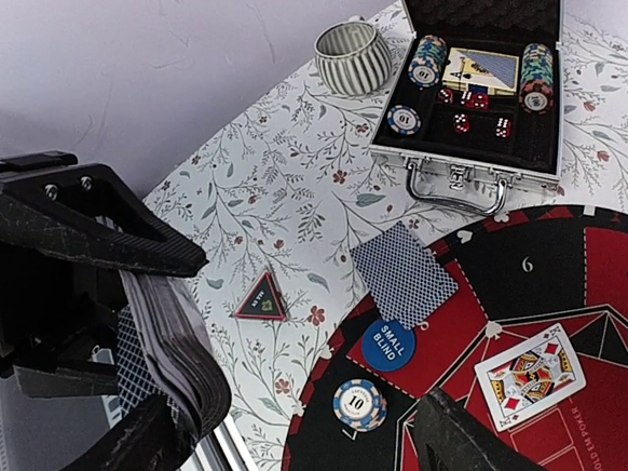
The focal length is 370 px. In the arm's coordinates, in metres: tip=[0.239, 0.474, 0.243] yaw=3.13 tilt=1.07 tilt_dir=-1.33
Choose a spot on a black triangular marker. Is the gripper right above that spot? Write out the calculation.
Black triangular marker: at (262, 305)
Spot straight below the gripper: (408, 420)
Offset right in the picture ≈ -0.138 m
Offset up in the picture ≈ 0.131 m
Picture right, in the arm's axes = (cos(yaw), sin(yaw)) = (cos(3.13), sin(3.13)) = (-1.000, 0.012)
Picture up, in the arm's axes = (-sin(yaw), cos(yaw)) = (-0.012, -1.000)
Move = offset right × picture right + offset up × picture up = -0.138 × (-1.000, 0.012) + 0.131 × (-0.012, -1.000) = (0.136, -0.133) m
Target = tip + move = (0.239, 0.474) + (0.136, -0.133) = (0.375, 0.341) m
Length of the move = √(0.136² + (-0.133)²) = 0.190 m
Lined up (within 0.02 m)? 0.190 ≥ 0.02, so no
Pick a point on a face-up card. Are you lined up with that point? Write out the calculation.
Face-up card: at (523, 380)
Spot straight below the gripper: (408, 420)
Offset right in the picture ≈ 0.100 m
Offset up in the picture ≈ 0.014 m
Picture right, in the arm's axes = (cos(yaw), sin(yaw)) = (cos(3.13), sin(3.13)) = (-1.000, 0.012)
Picture up, in the arm's axes = (-sin(yaw), cos(yaw)) = (-0.012, -1.000)
Move = offset right × picture right + offset up × picture up = 0.100 × (-1.000, 0.012) + 0.014 × (-0.012, -1.000) = (-0.100, -0.013) m
Target = tip + move = (0.239, 0.474) + (-0.100, -0.013) = (0.139, 0.461) m
Length of the move = √((-0.100)² + (-0.013)²) = 0.101 m
Lined up (within 0.02 m)? 0.101 ≥ 0.02, so no
